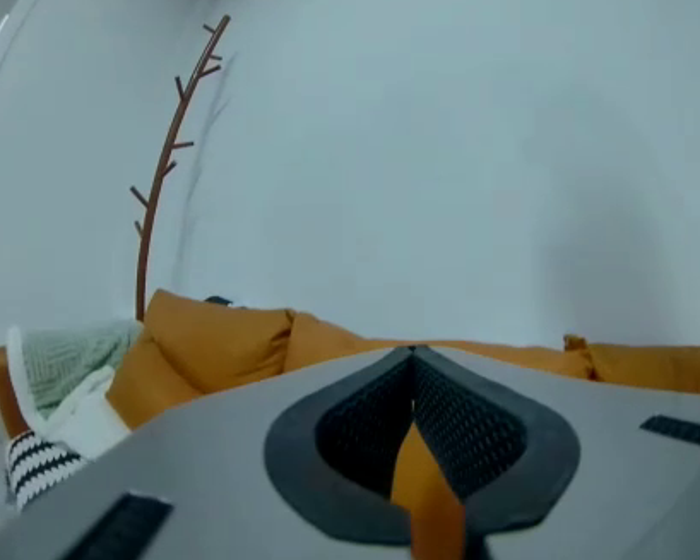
relative depth the spot at column 445, row 120 wrt the spot at column 596, row 197	132 mm
relative depth the spot at column 255, row 314 wrt the spot at column 586, row 280	191 mm
relative depth the spot at column 192, row 43 wrt the spot at column 432, row 41	605 mm
